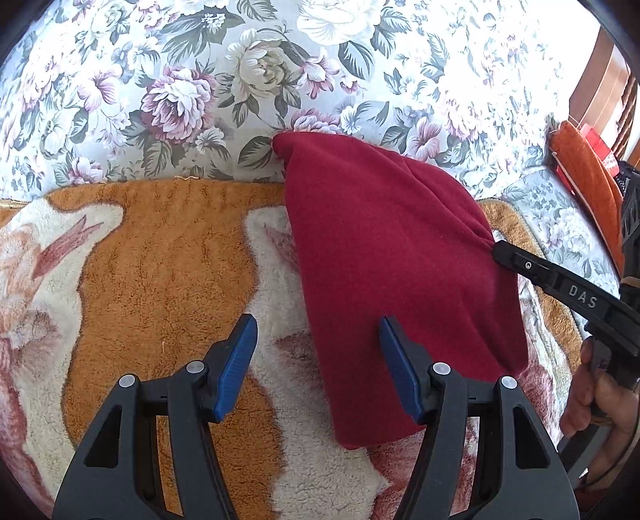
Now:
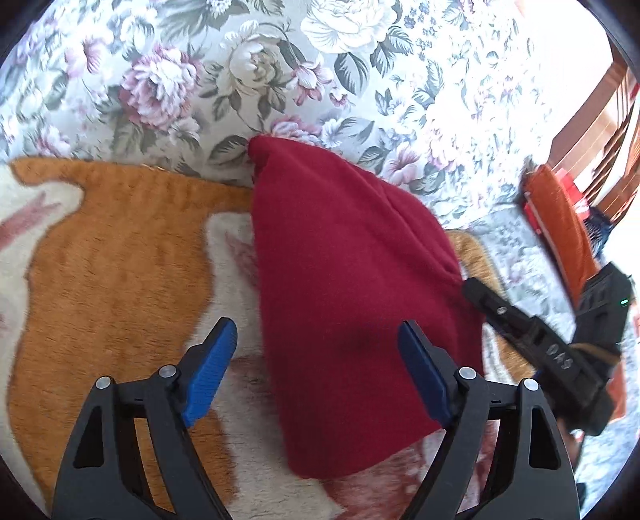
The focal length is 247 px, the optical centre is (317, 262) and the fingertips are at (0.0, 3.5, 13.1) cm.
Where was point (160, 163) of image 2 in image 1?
[193, 172]
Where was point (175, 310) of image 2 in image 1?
[223, 299]
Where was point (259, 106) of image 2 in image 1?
[275, 106]
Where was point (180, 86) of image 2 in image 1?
[197, 100]
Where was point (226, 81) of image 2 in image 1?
[239, 89]
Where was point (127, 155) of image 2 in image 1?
[160, 170]
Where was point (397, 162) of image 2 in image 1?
[419, 138]
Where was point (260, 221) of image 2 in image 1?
[293, 211]
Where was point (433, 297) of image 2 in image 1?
[466, 261]
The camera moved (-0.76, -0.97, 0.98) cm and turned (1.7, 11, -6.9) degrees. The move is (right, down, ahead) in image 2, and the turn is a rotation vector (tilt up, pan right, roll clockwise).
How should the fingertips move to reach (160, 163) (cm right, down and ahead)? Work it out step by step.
In image 1: (193, 172)
Lens distortion: too large to triangulate
Depth: about 19.9 cm
Right of the camera: about -15.9 cm
Down from the camera: about -10.1 cm
From the fingertips = (right, down, depth) - fingertips = (-15.9, -10.1, 19.9) - (0.0, 3.5, 13.1) = (-15.9, -13.6, 6.8) cm
Between the fingers? no
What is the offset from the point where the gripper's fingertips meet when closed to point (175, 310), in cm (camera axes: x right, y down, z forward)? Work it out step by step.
In image 1: (223, 299)
Lens distortion: too large to triangulate
Depth: about 13.9 cm
Right of the camera: about -9.2 cm
Down from the camera: about 3.1 cm
From the fingertips = (right, down, depth) - fingertips = (-9.2, 3.1, 13.9) - (0.0, 3.5, 13.1) = (-9.2, -0.4, 0.8) cm
Between the fingers? no
